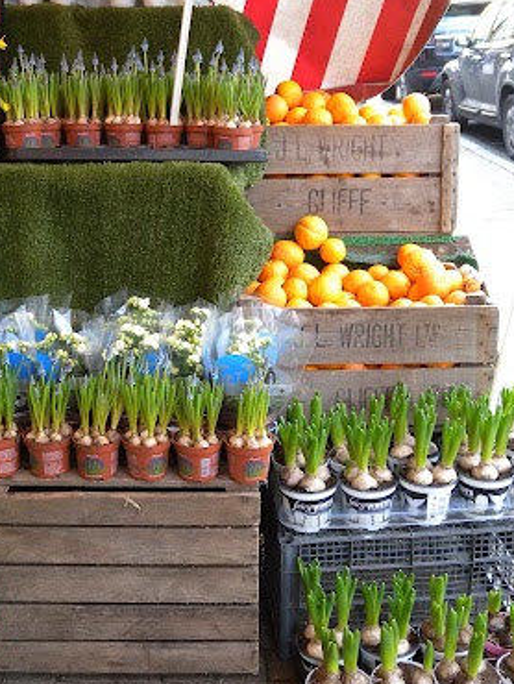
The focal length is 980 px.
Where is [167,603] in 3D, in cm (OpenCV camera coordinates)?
(-26, 75, 286)

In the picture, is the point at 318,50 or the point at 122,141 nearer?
the point at 122,141

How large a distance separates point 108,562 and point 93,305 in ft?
2.73

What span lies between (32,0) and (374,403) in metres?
1.81

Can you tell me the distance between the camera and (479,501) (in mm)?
3005

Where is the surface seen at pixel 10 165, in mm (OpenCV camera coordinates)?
(-781, -558, 3024)

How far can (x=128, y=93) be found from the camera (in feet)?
10.2

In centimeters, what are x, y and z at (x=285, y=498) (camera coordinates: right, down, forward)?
(8, 46, 295)

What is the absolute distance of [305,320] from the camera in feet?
10.8

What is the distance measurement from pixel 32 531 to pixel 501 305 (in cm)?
203

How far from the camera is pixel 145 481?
9.16 ft

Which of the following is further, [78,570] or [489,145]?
[489,145]

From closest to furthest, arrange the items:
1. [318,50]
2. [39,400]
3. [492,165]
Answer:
1. [39,400]
2. [318,50]
3. [492,165]

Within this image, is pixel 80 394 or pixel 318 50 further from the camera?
pixel 318 50

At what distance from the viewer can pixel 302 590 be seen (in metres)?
3.02

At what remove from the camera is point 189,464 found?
2.77 metres

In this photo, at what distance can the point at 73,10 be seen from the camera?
10.8 feet

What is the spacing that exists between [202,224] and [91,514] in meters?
0.96

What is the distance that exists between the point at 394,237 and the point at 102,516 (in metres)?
1.73

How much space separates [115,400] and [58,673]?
85cm

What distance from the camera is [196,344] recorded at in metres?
2.86

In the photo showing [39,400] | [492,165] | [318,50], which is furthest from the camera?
[492,165]

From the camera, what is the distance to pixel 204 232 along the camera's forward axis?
308 centimetres
